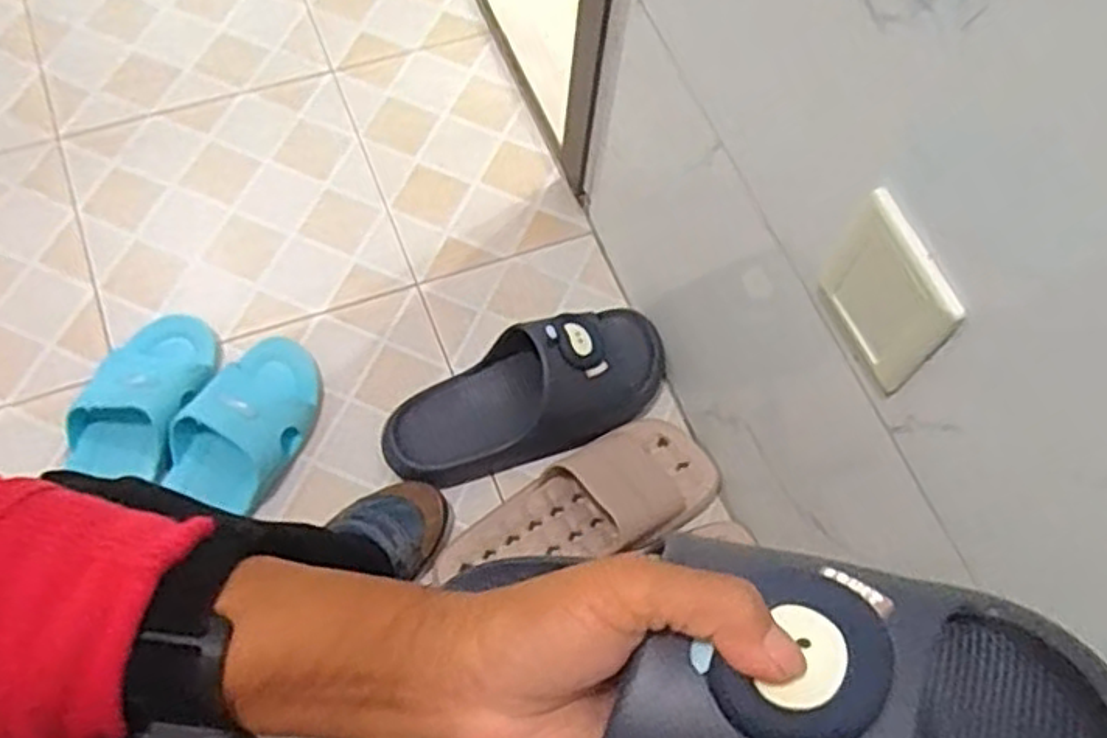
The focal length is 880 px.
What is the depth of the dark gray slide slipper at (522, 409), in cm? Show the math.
Edge pixels: (381, 439), (664, 348)
True span across the line of sight ≈ 27.4 cm
Span in the image = √((664 − 381)² + (439 − 348)²) = 297 px
Distance from the camera = focal length × true span ÷ span in the image = 880 × 27.4 ÷ 297 = 81.2 cm
